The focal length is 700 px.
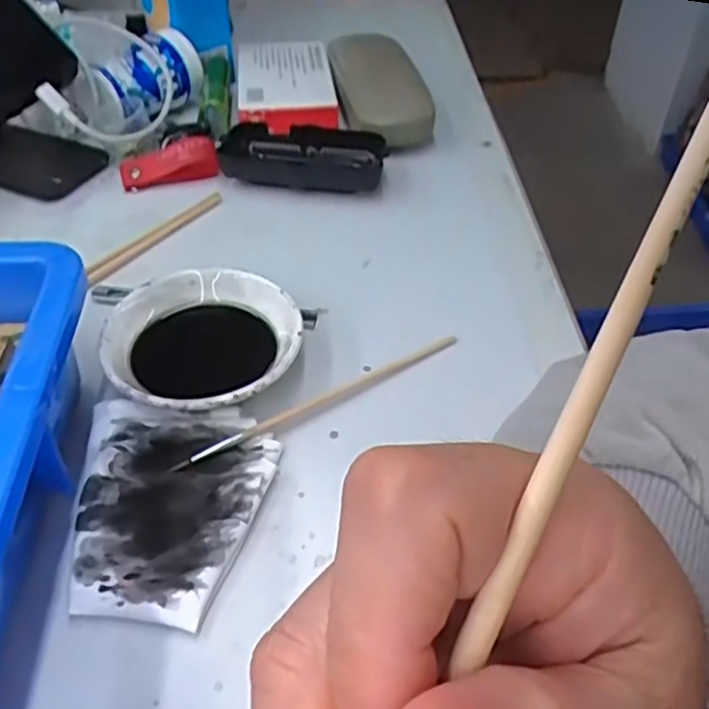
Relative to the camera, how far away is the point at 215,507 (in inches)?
11.41

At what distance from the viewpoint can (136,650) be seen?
0.842ft

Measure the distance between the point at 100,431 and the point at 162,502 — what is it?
0.156ft

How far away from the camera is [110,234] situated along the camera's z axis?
43.8 cm

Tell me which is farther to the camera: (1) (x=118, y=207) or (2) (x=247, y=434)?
(1) (x=118, y=207)

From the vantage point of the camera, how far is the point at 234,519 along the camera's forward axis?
0.286 meters

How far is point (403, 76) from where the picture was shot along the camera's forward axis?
509mm

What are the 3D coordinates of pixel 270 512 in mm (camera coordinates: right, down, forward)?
(-36, 68, 301)

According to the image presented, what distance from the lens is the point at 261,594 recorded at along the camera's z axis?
27.4 cm

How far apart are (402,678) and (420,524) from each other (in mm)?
20

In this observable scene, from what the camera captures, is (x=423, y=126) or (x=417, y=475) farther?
(x=423, y=126)

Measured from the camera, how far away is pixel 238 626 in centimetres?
26.4

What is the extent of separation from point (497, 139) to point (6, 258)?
347mm

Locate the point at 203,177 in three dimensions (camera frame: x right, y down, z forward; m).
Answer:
(-0.103, -0.121, 0.482)

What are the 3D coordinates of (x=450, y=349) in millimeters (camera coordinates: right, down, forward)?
(51, -3, 377)

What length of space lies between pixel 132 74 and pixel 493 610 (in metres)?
0.497

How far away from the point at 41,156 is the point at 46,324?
0.892ft

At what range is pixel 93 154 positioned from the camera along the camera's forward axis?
1.637 ft

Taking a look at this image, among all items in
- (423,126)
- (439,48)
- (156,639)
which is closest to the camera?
(156,639)

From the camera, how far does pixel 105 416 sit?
12.40 inches

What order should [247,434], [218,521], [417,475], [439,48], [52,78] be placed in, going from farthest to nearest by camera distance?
[439,48]
[52,78]
[247,434]
[218,521]
[417,475]

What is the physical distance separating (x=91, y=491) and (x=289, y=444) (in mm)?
86

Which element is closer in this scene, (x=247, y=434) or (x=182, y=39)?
(x=247, y=434)
